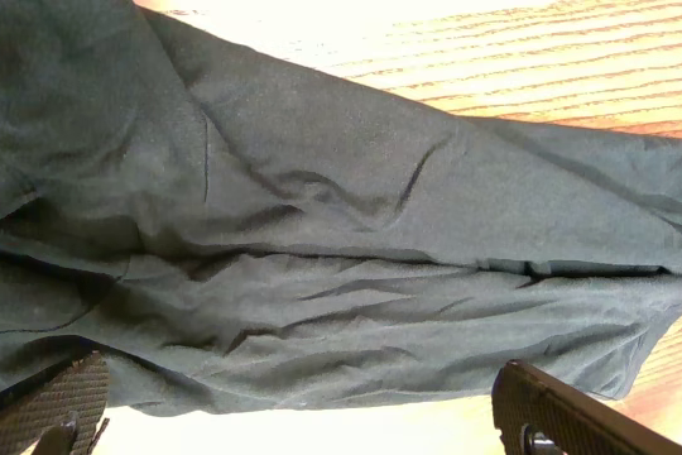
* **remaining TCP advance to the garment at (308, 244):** 13.3 cm.
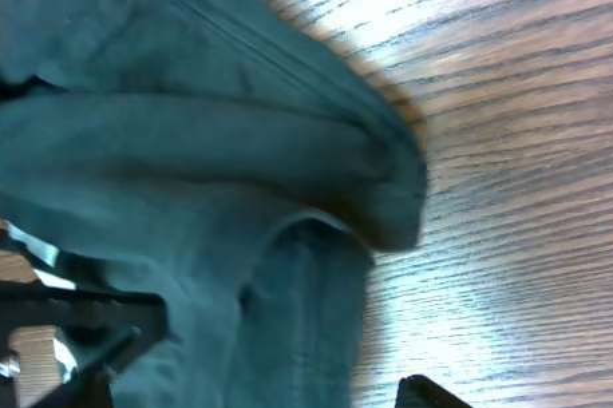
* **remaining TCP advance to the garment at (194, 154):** 11.6 cm.
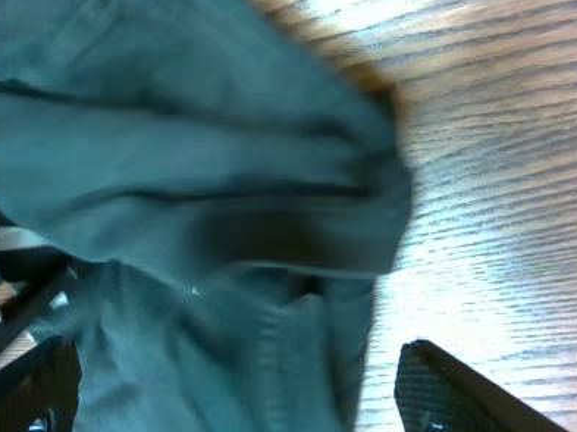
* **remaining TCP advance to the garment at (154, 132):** 10.7 cm.
